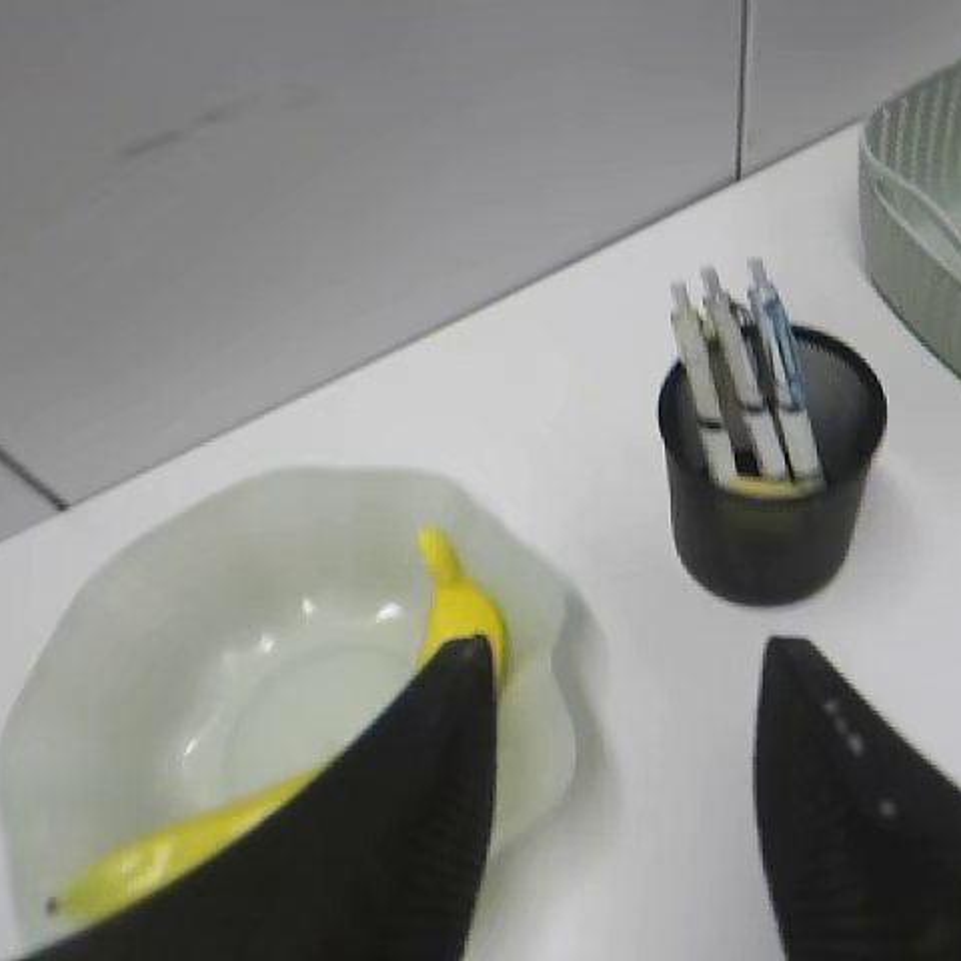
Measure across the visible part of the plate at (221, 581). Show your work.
True size ≈ 21.0 cm
Opposite edges: (1, 741), (566, 625)
Size in pixels = sqrt((566 - 1)^2 + (741 - 625)^2) = 577 px
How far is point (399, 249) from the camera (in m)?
0.463
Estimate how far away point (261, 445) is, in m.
0.491
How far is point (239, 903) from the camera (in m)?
0.067
